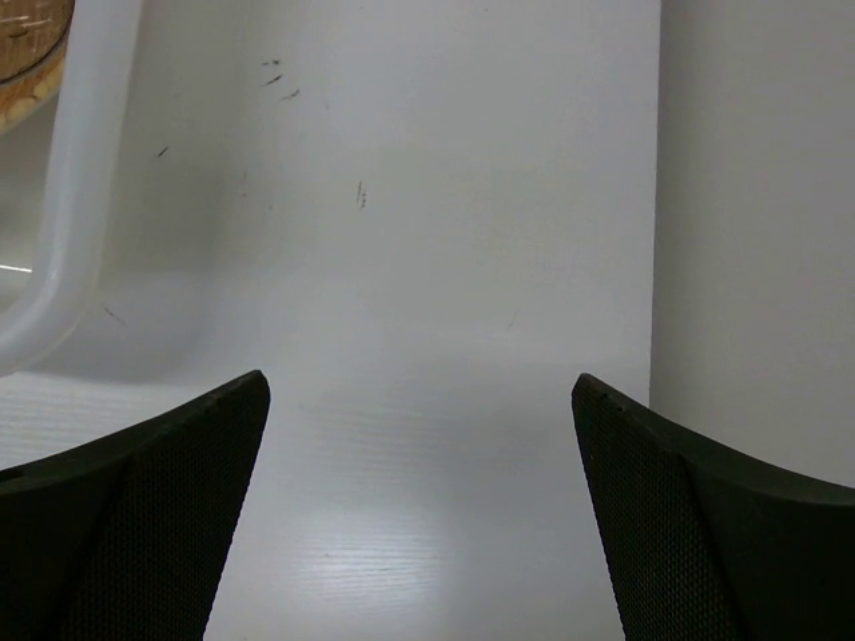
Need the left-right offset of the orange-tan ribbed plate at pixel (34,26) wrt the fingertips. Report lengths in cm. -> 19.9 cm to the left or so.
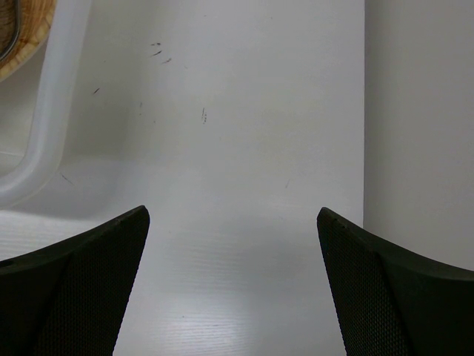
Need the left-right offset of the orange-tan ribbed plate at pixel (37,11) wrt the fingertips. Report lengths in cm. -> 19.1 cm to the left or so.
